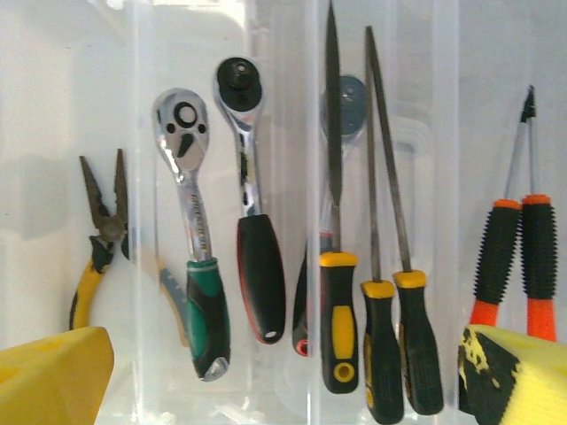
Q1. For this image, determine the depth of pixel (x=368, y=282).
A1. I'd say 15.2 centimetres.

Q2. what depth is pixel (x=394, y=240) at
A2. About 15.7 centimetres from the camera.

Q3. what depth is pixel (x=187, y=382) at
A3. That's 27.2 centimetres.

